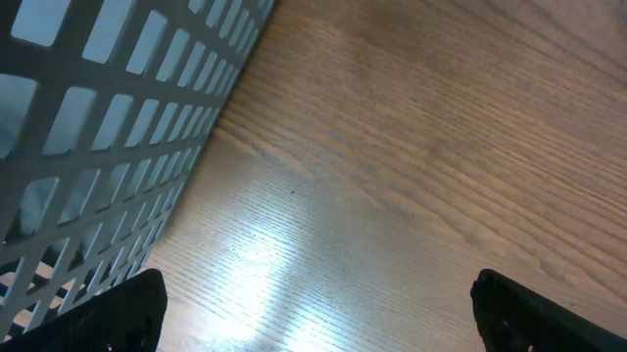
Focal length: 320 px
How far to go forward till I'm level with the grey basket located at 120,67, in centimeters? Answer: About 6.1 cm
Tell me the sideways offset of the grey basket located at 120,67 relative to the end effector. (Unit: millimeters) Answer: Left: 77 mm
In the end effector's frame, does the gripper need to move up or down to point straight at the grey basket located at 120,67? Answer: Up
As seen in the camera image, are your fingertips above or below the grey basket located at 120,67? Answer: Below
